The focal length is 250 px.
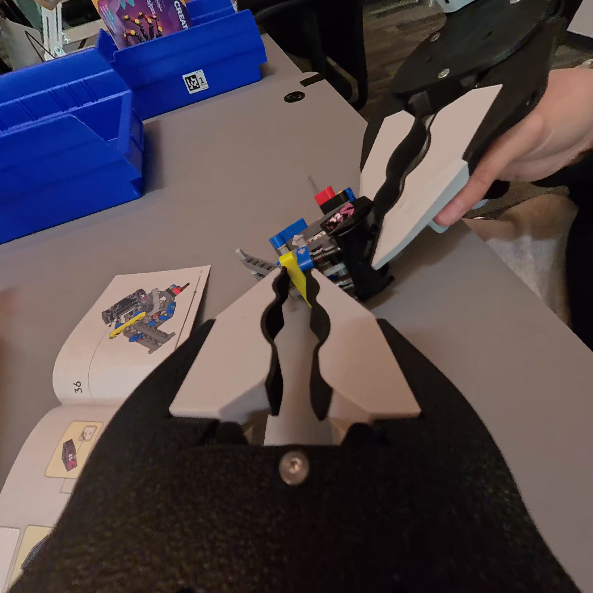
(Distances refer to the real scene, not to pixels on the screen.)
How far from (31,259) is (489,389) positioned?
1.552 ft

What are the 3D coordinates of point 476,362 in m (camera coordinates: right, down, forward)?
(0.125, 0.046, 0.172)

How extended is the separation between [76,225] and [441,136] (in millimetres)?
404

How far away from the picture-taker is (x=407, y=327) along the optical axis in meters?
0.192

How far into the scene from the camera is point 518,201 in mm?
541

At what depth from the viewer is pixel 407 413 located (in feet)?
0.210

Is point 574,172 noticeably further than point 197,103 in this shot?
No

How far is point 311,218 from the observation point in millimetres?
264

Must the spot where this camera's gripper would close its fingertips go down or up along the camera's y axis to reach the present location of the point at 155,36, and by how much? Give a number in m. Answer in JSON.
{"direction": "up", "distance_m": 0.454}

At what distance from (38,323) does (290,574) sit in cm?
32.9

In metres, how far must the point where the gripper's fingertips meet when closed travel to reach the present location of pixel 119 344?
0.158

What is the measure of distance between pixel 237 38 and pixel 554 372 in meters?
0.660

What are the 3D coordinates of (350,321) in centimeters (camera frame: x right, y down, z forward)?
(2.1, 0.9, 9.5)

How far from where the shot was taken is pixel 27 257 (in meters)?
0.299

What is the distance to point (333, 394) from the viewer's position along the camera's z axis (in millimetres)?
69

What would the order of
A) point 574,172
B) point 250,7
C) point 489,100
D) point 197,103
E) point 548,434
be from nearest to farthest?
point 489,100 < point 548,434 < point 574,172 < point 197,103 < point 250,7

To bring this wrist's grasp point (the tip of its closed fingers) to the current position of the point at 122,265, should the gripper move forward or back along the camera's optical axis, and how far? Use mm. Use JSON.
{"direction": "forward", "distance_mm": 117}

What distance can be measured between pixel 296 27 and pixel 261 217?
2.547 feet

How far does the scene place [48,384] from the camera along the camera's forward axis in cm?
21.1

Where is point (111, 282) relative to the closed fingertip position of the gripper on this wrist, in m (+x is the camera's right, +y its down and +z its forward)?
(-0.188, 0.000, 0.100)

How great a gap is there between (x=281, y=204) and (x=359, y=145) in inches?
5.32

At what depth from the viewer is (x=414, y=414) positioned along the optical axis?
6.4 centimetres

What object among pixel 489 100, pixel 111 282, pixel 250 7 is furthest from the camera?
pixel 250 7

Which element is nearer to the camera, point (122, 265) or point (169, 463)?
point (169, 463)

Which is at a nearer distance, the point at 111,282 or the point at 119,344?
the point at 119,344

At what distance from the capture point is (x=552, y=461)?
0.463 feet

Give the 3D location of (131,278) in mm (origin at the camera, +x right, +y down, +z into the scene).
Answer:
(-169, -18, 254)
